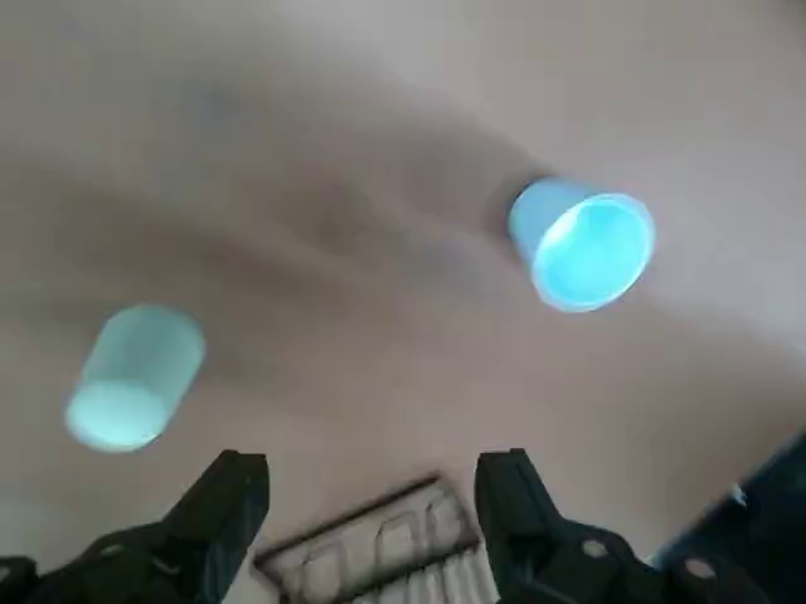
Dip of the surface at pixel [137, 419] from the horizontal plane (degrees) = 13
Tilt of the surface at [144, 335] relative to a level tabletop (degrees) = 84
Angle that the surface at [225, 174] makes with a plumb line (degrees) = 90
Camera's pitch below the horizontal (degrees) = 60
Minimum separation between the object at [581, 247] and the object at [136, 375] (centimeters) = 24.1
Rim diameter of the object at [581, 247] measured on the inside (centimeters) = 7.0
